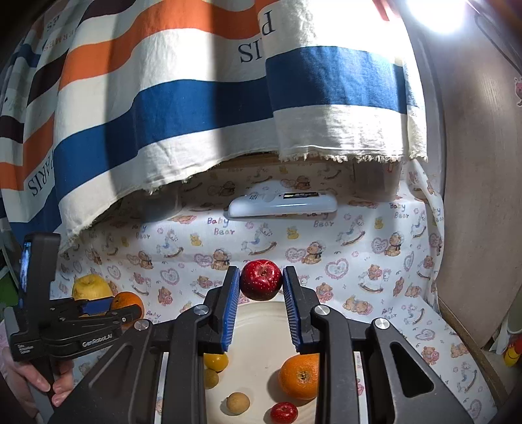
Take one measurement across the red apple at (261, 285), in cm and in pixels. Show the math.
Physical span ≈ 2.7 cm
Edges: (261, 259), (261, 301)
Span in the image = 301 − 259 = 42 px
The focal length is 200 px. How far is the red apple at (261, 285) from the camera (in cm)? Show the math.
Distance from the camera = focal length × physical span / span in the image = 200 × 2.7 / 42 = 12.9 cm
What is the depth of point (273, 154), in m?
0.39
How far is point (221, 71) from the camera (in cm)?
21.1
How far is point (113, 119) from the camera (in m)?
0.19
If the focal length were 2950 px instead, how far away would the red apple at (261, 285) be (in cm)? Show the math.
Distance from the camera = focal length × physical span / span in the image = 2950 × 2.7 / 42 = 189.6 cm
